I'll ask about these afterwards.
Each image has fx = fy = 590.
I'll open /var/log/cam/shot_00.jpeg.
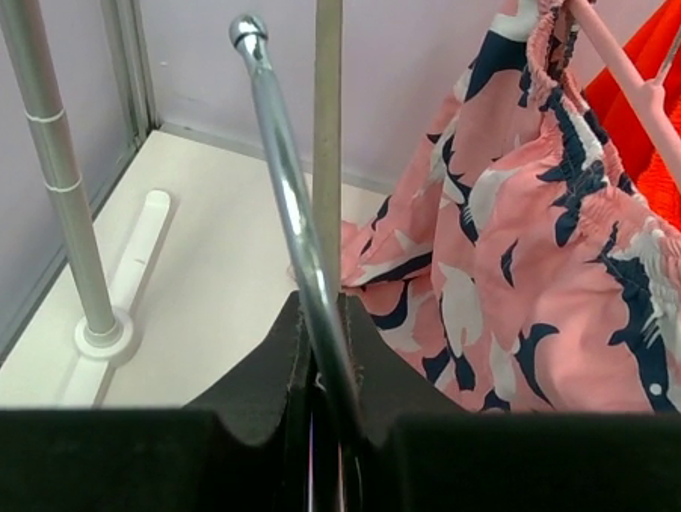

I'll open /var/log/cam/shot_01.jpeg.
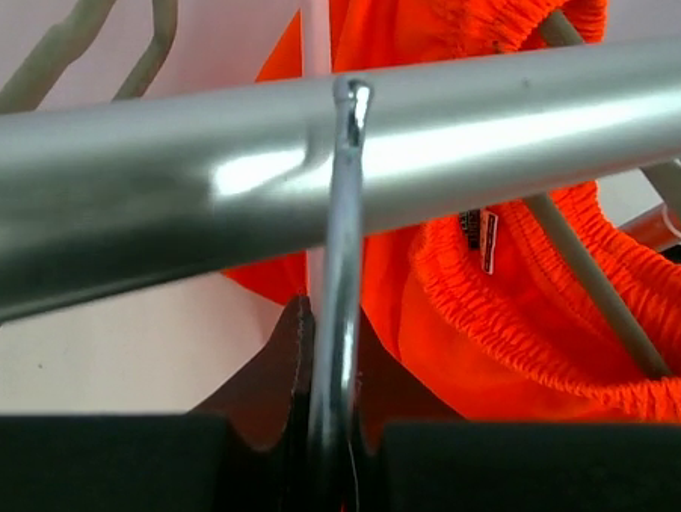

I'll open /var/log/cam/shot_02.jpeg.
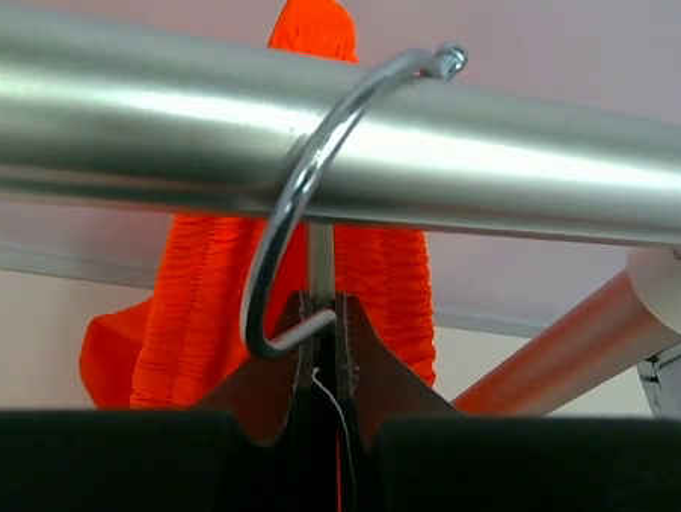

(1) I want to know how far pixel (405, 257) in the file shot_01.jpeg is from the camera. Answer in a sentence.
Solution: It's 336 mm away.
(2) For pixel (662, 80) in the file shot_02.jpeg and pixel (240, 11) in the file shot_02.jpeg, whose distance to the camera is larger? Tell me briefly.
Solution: pixel (662, 80) in the file shot_02.jpeg
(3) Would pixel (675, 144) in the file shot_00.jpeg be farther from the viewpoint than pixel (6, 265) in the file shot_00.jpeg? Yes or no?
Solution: no
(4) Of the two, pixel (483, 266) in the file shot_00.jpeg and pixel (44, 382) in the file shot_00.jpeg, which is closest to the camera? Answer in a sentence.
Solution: Pixel (483, 266) in the file shot_00.jpeg is closest.
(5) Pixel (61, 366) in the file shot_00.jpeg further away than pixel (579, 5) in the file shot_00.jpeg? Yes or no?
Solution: yes
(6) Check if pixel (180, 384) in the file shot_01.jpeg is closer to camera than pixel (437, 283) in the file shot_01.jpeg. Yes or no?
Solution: no
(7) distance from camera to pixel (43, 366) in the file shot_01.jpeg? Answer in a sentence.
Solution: It's roughly 489 mm from the lens.
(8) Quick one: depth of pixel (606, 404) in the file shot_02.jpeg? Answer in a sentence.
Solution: The camera is 718 mm from pixel (606, 404) in the file shot_02.jpeg.
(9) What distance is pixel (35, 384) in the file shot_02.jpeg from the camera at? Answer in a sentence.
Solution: The camera is 499 mm from pixel (35, 384) in the file shot_02.jpeg.
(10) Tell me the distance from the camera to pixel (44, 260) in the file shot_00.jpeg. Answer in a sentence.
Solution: The depth is 633 mm.
